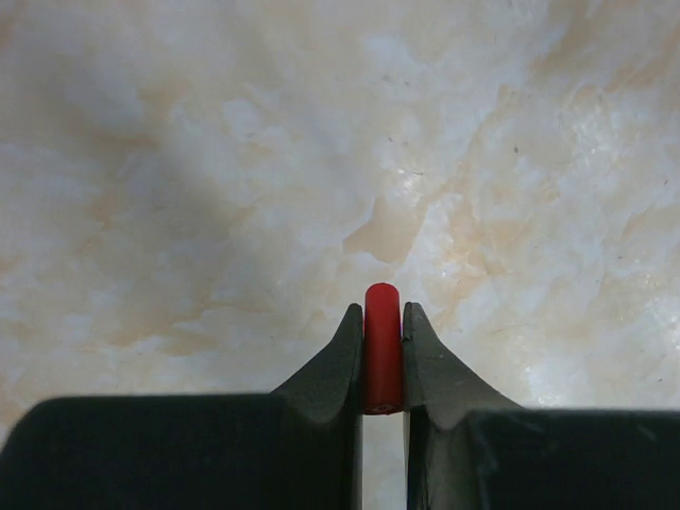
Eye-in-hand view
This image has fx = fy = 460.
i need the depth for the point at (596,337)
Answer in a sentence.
The camera is separated from the point at (596,337) by 9.2 in.
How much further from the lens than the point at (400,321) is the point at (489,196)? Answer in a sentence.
The range offset of the point at (489,196) beyond the point at (400,321) is 2.8 in.
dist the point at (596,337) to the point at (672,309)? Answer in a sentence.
The point at (596,337) and the point at (672,309) are 1.7 in apart.
